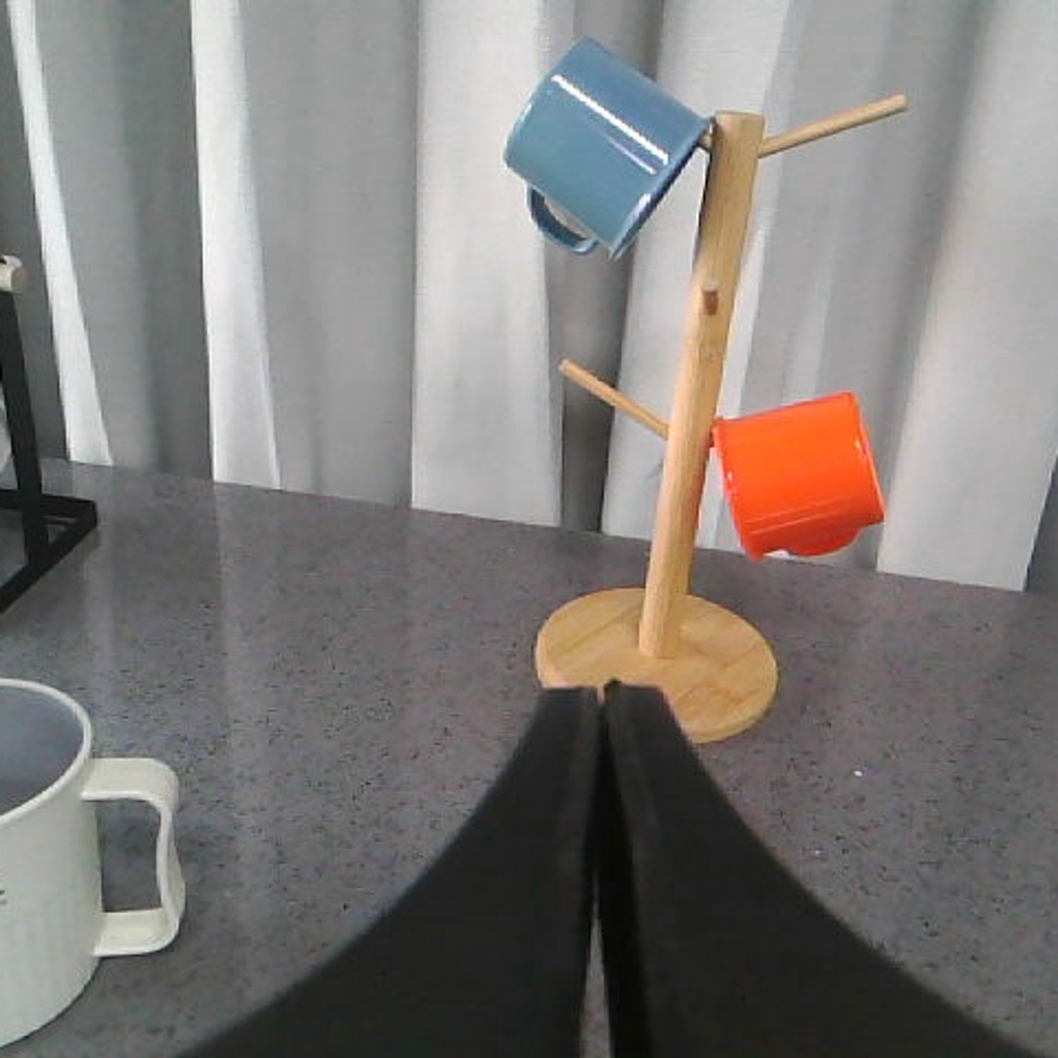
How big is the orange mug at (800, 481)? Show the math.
Actual span ≈ 7.3 cm
Opposite edges: (782, 408), (818, 554)
Apparent span = √((818 - 782)² + (554 - 408)²) = 150 px
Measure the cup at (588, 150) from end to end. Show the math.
Actual span ≈ 6.9 cm
Opposite edges: (526, 107), (660, 200)
Apparent span = √((660 - 526)² + (200 - 107)²) = 163 px
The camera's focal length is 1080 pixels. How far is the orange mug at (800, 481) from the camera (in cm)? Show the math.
Distance = focal length × actual span / apparent span = 1080 × 7.3 / 150 = 52.6 cm
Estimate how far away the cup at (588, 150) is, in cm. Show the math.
Distance = focal length × actual span / apparent span = 1080 × 6.9 / 163 = 45.7 cm
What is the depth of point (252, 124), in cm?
62.5
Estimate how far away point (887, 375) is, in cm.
67.0
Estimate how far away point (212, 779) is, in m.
0.483
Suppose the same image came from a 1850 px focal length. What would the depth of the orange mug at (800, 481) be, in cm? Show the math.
Distance = focal length × actual span / apparent span = 1850 × 7.3 / 150 = 90.0 cm
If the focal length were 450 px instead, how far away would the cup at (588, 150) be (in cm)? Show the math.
Distance = focal length × actual span / apparent span = 450 × 6.9 / 163 = 19.0 cm
